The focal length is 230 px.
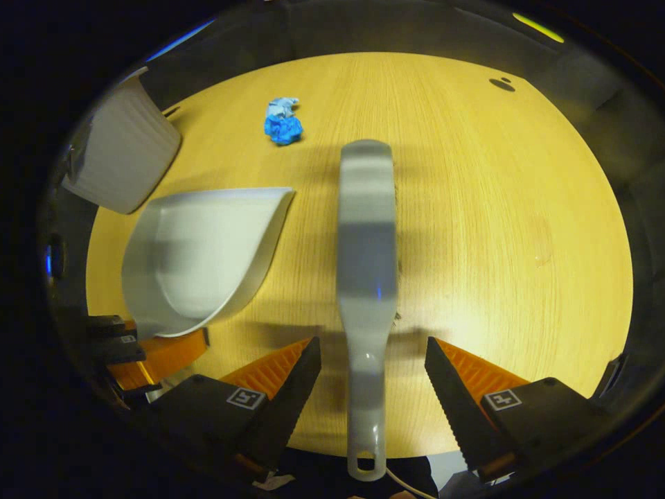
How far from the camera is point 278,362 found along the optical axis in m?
0.111

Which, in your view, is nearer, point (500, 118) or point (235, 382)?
point (235, 382)

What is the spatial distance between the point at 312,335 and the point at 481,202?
0.679 ft

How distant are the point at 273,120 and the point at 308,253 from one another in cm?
17.7

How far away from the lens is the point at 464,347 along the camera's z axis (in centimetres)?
14.3

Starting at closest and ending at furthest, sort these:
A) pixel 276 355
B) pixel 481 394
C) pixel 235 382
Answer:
pixel 481 394, pixel 235 382, pixel 276 355

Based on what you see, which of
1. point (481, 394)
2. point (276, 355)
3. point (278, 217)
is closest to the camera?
point (481, 394)

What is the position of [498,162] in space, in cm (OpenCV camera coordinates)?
(17.9, -11.5, 17.8)

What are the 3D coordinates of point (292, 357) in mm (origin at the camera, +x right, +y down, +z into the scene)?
(-27, 73, 118)

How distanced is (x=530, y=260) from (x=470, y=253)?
0.228 ft

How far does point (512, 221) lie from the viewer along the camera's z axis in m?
0.160

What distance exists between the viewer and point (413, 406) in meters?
0.137

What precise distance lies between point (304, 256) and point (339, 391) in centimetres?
13.9

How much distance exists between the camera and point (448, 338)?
148 mm

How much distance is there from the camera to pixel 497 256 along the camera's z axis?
0.509 feet

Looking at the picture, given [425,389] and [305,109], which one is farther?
[305,109]

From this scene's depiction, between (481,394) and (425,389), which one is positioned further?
(425,389)

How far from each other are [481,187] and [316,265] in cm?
18.0

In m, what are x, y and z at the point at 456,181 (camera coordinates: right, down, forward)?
(0.117, -0.076, 0.181)

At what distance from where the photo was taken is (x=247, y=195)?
0.221 m

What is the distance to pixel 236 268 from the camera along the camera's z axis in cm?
20.6

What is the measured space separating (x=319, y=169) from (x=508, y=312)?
0.785 ft

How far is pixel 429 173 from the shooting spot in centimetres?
18.8
